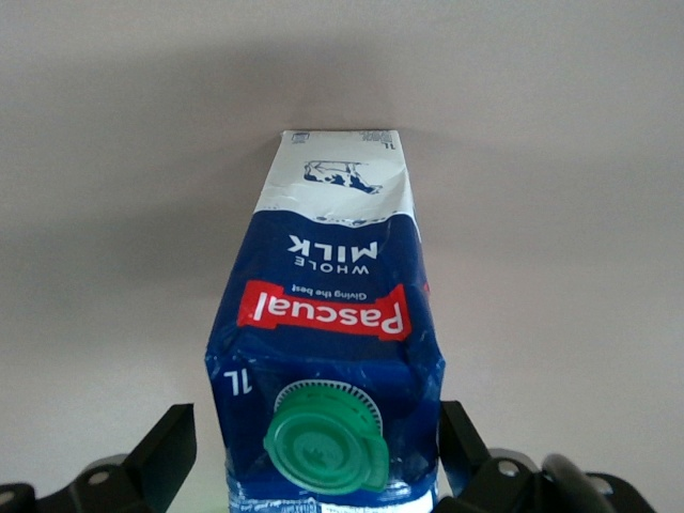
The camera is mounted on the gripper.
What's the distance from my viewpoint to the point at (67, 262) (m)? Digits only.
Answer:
0.314
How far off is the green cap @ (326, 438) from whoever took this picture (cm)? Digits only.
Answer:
10.7
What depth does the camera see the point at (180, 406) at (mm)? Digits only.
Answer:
143
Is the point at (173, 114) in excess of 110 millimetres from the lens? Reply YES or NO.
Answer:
YES
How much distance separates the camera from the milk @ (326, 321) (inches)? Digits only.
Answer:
4.9
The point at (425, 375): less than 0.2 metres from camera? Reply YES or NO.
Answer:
YES
